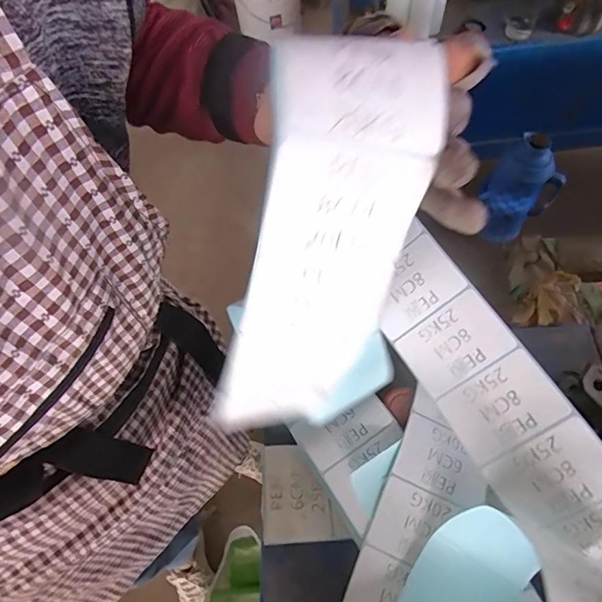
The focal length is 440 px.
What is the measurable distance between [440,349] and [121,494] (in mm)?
319

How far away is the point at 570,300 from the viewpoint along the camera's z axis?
0.50 metres

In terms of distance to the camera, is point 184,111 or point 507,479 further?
point 184,111

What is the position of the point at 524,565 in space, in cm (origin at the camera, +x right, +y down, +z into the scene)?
(15.1, 17.9, 29.4)

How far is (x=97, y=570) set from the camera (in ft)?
1.76

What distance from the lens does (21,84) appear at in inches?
6.72

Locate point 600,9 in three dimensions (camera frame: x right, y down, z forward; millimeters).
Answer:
(839, -814, 1217)

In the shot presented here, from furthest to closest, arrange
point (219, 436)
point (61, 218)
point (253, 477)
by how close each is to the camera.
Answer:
point (253, 477) > point (219, 436) > point (61, 218)

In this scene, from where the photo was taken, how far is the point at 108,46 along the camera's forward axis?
0.24 m

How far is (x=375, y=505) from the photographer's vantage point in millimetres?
323

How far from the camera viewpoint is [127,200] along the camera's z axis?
9.54 inches

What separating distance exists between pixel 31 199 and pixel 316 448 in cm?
25.3

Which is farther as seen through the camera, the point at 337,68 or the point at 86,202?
the point at 86,202

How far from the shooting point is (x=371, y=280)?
0.710ft

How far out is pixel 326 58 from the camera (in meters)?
0.17

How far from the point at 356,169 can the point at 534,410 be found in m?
0.21

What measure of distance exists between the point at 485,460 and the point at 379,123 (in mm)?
235

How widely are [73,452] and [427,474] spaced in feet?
0.89

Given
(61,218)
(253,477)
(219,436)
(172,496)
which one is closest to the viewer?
(61,218)

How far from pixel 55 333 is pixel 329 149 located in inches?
6.43

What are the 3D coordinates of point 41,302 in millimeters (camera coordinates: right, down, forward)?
(-124, 0, 208)

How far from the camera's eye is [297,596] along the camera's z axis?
12.33 inches

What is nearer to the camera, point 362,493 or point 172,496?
point 362,493
